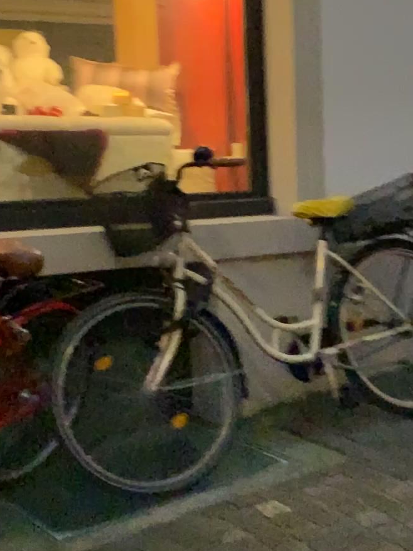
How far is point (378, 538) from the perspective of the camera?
287 centimetres

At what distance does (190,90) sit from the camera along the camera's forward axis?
486 cm

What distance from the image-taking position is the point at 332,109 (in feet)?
14.0

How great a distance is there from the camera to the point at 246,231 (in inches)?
158

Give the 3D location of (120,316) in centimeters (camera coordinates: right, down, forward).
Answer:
(-30, 14, 352)

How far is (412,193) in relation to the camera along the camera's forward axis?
12.5 ft

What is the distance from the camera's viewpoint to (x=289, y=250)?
13.2 feet

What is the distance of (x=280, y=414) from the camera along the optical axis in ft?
13.2

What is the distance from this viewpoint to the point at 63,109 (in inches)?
154

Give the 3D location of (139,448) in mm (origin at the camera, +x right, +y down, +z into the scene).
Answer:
(-228, 584, 3368)

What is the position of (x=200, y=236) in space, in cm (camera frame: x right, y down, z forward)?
(-2, -16, 402)

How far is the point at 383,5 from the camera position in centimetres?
441
